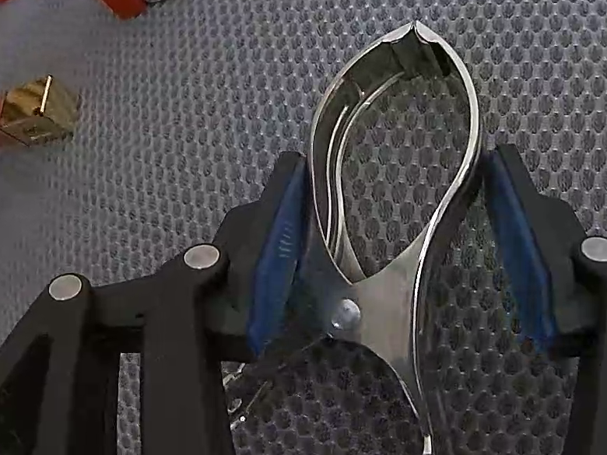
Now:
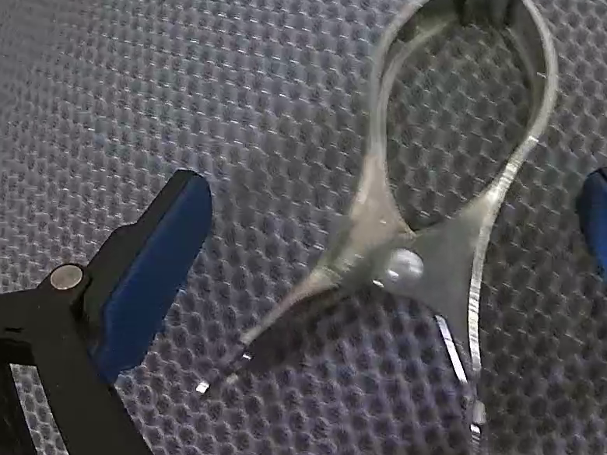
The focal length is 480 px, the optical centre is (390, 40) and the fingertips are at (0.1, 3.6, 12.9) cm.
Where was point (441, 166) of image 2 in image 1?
[391, 216]
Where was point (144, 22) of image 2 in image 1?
[141, 111]
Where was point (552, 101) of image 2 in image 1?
[476, 136]
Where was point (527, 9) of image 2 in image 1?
[448, 55]
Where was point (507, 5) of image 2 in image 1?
[436, 54]
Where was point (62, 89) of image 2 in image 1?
[82, 176]
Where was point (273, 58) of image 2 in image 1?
[244, 133]
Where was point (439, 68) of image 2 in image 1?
[386, 124]
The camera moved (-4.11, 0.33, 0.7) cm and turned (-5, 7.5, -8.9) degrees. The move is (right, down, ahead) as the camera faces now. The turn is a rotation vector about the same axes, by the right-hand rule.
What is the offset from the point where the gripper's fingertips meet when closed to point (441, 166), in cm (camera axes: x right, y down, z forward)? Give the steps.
Match in image 1: (391, 216)
Lens distortion: small
Corrected for the turn = (391, 216) rotated by (5, -7.5, 8.9) degrees = (305, 165)
Disparity in x = 305 - 441 = -136 px
Pixels from centre = 305 - 390 = -85 px
Depth = (focal length · move right - pixels from centre · move ahead) / disparity = (480 · (-4.11) - (-85) · 0.7) / (-136) = (-1972.8 - (-59.5)) / (-136) = -1913.3 / (-136) = 14.1 cm
Right of the camera = (x - centre x) · depth / focal length = (441 - 390) · 14.1 / 480 = 1.5 cm
Down from the camera = (y - centre y) · depth / focal length = (166 - 40) · 14.1 / 480 = 3.7 cm
From the fingertips = (right, down, depth) - fingertips = (1.5, 3.7, 14.1) - (0.1, 3.6, 12.9) = (1.4, 0.1, 1.2) cm
Would closing now pinch that exact spot? maybe
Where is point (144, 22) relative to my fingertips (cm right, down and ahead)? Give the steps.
Match in image 1: (141, 111)
Lens distortion: too large to triangulate
Depth ≈ 16.8 cm
Right of the camera ≈ -9.5 cm
Down from the camera ≈ -0.7 cm
From the fingertips = (right, down, depth) - fingertips = (-9.5, -0.7, 16.8) - (0.1, 3.6, 12.9) = (-9.6, -4.3, 3.9) cm
Would closing now pinch that exact spot? no
